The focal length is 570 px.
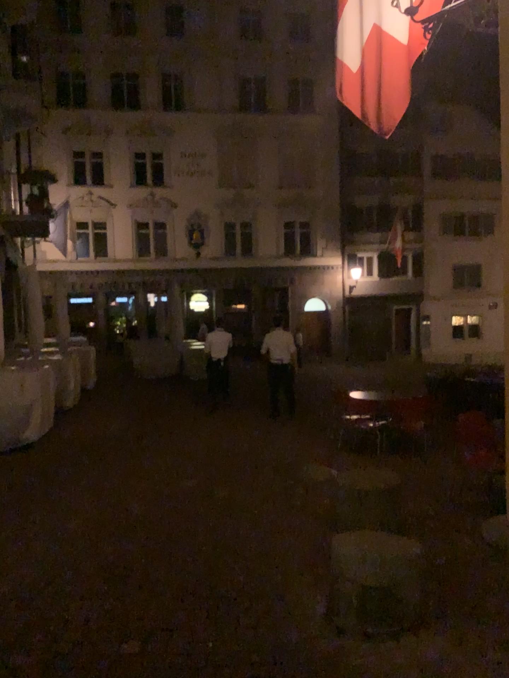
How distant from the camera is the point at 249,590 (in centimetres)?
337

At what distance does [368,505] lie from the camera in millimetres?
4203

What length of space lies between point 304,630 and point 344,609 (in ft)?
0.79

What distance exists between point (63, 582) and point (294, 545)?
1.55 meters

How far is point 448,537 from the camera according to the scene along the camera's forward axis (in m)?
4.05

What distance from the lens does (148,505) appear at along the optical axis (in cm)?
464

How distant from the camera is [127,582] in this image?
343 centimetres

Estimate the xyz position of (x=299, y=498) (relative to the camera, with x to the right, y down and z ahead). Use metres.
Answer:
(0.39, 1.42, 4.84)

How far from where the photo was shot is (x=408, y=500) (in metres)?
4.54

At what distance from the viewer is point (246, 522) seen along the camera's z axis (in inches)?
173

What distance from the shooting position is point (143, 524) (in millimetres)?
4289

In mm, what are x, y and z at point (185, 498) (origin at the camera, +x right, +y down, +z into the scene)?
(-579, 1420, 4828)

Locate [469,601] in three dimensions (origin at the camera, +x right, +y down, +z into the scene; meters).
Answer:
(1.20, 1.50, 3.15)

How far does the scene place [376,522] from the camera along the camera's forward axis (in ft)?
13.3
